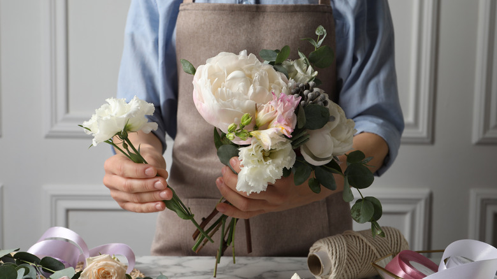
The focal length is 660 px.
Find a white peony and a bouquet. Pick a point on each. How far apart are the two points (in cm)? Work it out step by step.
White peony: pixel (235, 87), depth ≈ 86.4 cm
Bouquet: pixel (280, 127), depth ≈ 83.2 cm
Offset in the image plane ≈ 7.8 cm
Depth offset = 86.4 - 83.2 = 3.2 cm
Distance = √(offset in the image plane² + depth offset²) = √(7.8² + 3.2²) = 8.4 cm
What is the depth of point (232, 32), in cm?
128.9
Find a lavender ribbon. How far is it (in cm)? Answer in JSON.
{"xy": [76, 248], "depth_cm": 107.0}
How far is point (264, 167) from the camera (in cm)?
85.6
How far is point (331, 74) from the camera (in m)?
1.305
